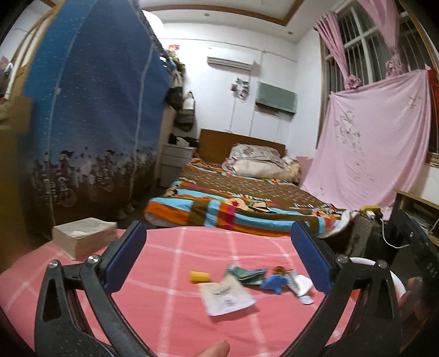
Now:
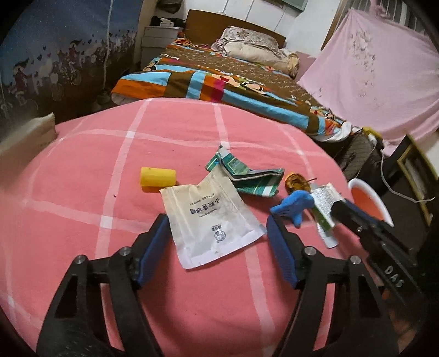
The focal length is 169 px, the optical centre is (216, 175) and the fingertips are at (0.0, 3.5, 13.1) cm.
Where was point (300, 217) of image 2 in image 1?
[279, 289]
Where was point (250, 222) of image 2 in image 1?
[247, 298]
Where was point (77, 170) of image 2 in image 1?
[146, 265]
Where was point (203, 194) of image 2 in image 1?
[221, 286]
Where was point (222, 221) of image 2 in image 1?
[231, 298]
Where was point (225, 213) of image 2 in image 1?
[233, 294]
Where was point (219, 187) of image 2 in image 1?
[230, 282]
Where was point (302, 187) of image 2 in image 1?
[283, 273]
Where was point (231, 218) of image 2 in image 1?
[236, 296]
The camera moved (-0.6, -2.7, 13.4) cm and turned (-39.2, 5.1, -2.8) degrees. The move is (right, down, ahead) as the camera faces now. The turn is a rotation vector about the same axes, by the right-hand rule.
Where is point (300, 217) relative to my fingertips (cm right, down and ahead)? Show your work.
Match in image 1: (279, 289)
Lens distortion: too large to triangulate
Estimated depth ≈ 12.9 cm
Right of the camera ≈ 7.2 cm
Down from the camera ≈ 3.6 cm
Offset = (right, down, depth) - fingertips = (7.2, 3.6, 12.9) - (0.0, 3.5, 13.1) = (7.2, 0.1, -0.2) cm
Between the fingers? no
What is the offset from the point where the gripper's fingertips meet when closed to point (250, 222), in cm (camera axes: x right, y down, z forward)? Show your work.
Match in image 1: (247, 298)
Lens distortion: too large to triangulate
Estimated depth ≈ 12.0 cm
Right of the camera ≈ 2.5 cm
Down from the camera ≈ 3.5 cm
Offset = (right, down, depth) - fingertips = (2.5, 3.5, 12.0) - (0.0, 3.5, 13.1) = (2.5, 0.0, -1.1) cm
Between the fingers? maybe
